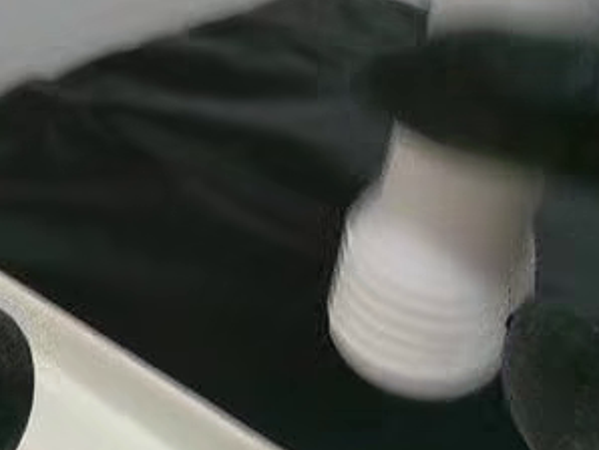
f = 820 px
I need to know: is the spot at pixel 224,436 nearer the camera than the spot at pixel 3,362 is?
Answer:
no
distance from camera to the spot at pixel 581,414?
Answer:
89 millimeters
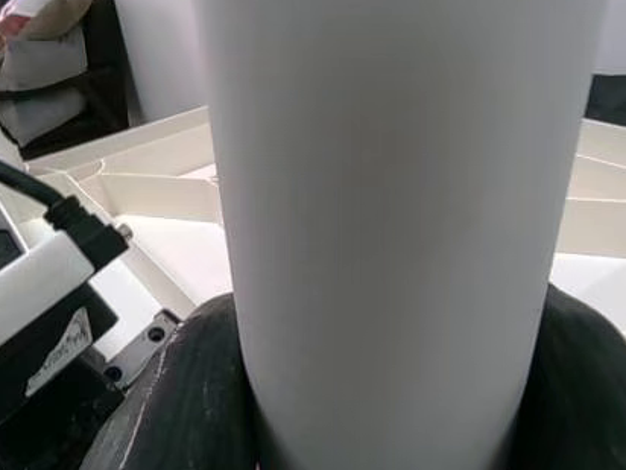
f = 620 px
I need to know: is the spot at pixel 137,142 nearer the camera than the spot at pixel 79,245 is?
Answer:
no
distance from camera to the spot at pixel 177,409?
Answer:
61 millimeters
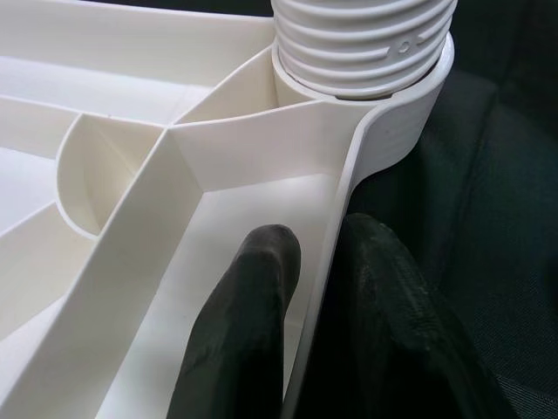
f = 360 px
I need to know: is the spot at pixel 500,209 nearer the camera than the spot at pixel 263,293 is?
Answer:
no
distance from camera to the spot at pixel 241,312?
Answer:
60 millimeters
